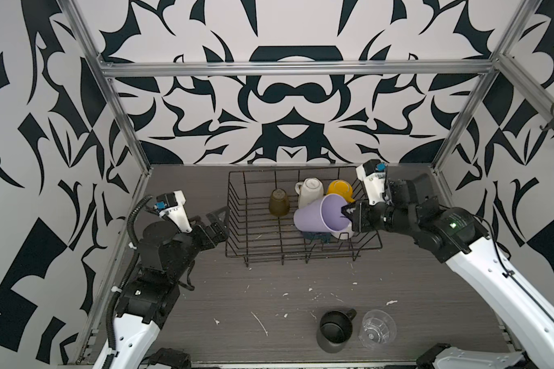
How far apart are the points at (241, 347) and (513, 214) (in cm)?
84.7
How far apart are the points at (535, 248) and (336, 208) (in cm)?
55.2
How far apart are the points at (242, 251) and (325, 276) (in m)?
0.27
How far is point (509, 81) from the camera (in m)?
0.86
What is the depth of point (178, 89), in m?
1.03
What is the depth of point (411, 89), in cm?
103.3
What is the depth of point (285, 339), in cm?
82.2
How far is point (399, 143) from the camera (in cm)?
120.1
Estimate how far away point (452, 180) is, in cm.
119.2
